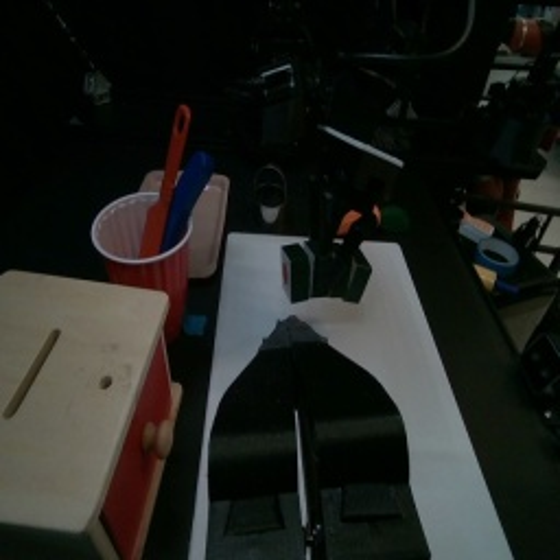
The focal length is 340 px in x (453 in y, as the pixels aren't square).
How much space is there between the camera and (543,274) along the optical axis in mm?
742

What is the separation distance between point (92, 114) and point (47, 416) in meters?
0.670

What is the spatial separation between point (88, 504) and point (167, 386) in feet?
0.396

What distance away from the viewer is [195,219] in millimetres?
513

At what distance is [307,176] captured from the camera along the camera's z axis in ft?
2.020

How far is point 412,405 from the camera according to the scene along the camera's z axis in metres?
0.340

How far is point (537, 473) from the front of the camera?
30.6 cm

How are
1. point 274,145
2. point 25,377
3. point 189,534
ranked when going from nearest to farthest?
point 25,377
point 189,534
point 274,145

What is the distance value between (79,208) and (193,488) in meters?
0.394

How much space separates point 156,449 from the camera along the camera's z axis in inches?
9.60

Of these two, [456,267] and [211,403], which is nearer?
[211,403]

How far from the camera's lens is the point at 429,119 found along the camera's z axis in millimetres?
792

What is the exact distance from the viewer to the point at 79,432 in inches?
7.69

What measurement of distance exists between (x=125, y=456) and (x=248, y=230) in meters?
0.327

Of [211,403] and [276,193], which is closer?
[211,403]

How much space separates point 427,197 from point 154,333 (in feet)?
1.693

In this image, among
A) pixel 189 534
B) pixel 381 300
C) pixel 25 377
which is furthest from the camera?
pixel 381 300

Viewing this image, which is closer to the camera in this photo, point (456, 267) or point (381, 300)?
point (381, 300)

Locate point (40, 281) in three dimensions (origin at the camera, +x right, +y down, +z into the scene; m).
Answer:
(-0.192, 0.000, 0.266)

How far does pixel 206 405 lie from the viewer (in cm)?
32.9

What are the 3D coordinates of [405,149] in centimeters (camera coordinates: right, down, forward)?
(26.9, -21.3, 72.8)

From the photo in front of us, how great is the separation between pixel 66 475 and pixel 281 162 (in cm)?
52.2

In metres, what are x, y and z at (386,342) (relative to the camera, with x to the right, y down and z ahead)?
(0.120, 0.053, 0.389)
